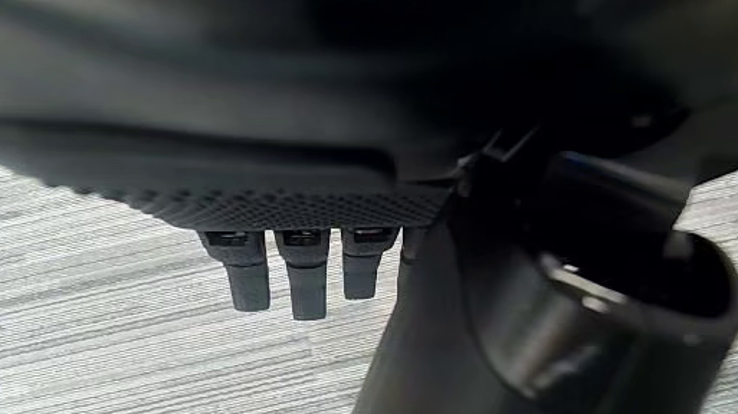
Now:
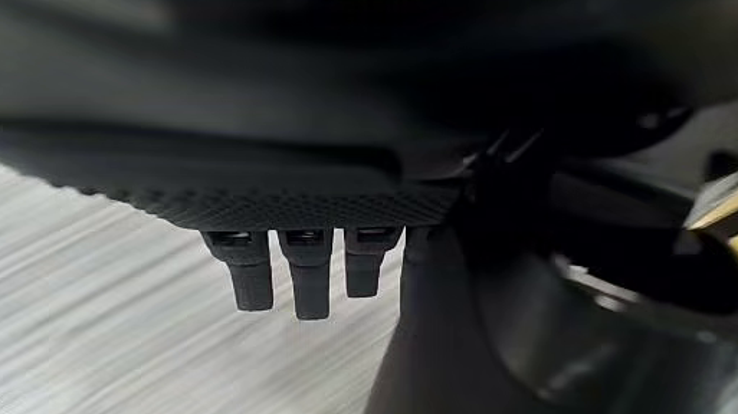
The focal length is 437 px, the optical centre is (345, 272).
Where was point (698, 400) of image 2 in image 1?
on the gripper
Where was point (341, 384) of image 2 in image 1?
hidden
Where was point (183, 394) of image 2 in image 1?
hidden
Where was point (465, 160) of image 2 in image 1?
on the gripper
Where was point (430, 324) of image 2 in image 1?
on the gripper
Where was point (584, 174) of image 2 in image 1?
on the gripper
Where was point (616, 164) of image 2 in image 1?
on the gripper
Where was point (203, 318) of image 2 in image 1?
hidden
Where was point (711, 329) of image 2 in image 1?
on the gripper
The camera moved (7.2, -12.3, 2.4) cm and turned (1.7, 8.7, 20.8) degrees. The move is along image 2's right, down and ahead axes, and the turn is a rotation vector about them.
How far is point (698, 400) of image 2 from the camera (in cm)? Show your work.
Same point in image 1: it moves with the camera, so can't triangulate
Depth by eye ≈ 7.0 cm
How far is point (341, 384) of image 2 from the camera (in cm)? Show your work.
Same point in image 1: hidden, so can't triangulate
Depth by eye ≈ 55.0 cm
